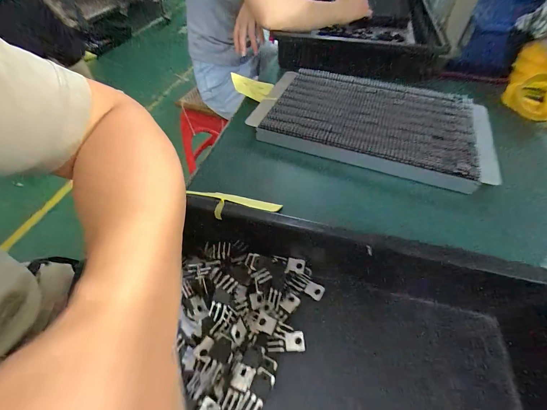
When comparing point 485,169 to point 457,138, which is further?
point 457,138

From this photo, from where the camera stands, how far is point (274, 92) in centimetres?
51.4

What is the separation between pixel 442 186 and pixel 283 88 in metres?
0.333

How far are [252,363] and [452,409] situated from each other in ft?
0.552

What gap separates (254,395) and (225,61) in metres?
0.886

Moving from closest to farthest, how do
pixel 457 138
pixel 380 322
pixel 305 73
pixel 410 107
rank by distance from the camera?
pixel 380 322
pixel 457 138
pixel 410 107
pixel 305 73

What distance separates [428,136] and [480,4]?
1.652ft

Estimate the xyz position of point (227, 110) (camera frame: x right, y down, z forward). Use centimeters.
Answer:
(-15.7, -32.0, 89.1)

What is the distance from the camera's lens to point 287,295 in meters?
0.259

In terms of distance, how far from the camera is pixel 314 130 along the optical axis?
0.421 meters

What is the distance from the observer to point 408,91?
50.0 cm

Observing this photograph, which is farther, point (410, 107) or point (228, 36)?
point (228, 36)

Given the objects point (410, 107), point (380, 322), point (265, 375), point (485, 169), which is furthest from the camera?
point (410, 107)

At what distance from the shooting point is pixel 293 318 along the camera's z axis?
0.842 feet

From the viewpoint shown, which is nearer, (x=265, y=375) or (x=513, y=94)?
(x=265, y=375)

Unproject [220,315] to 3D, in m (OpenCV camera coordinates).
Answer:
(-0.047, 0.097, 0.230)

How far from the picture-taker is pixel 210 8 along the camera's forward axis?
0.712 metres

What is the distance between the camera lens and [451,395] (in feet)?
0.725

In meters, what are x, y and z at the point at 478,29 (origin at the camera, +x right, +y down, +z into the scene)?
(0.508, -0.435, 0.651)

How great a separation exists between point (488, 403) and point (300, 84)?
0.518 metres

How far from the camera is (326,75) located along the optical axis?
542mm

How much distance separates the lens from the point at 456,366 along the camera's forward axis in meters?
0.232

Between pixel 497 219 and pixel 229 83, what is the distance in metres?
0.734
